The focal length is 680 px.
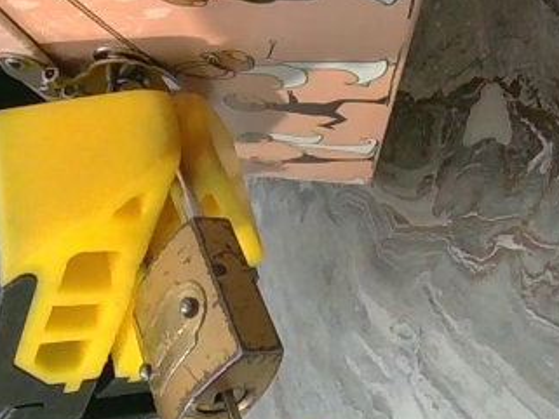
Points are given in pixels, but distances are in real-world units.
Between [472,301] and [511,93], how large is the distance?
0.186 feet

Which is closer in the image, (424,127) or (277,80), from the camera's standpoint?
(277,80)

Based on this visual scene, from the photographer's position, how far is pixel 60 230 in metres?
0.108

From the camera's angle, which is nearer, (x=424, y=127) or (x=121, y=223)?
(x=121, y=223)

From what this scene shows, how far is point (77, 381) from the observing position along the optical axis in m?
0.140

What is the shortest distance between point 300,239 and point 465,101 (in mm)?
126

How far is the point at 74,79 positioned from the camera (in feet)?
0.422

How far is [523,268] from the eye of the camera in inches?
6.64

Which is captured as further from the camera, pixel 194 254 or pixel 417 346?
pixel 417 346

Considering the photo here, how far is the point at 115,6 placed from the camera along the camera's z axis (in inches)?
4.16

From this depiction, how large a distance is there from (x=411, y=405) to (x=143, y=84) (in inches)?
5.23

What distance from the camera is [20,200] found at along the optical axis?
11.1cm

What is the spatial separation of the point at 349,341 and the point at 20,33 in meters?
0.173

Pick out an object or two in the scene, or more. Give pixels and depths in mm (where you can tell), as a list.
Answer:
- padlock [206, 334]: 102 mm
- key [237, 418]

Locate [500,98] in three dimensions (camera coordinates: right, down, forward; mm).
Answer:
(60, -30, 187)

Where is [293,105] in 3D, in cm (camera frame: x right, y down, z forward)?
(0.3, -2.2, 14.3)

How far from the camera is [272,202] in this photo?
355 millimetres

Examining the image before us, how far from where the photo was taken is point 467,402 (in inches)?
7.15
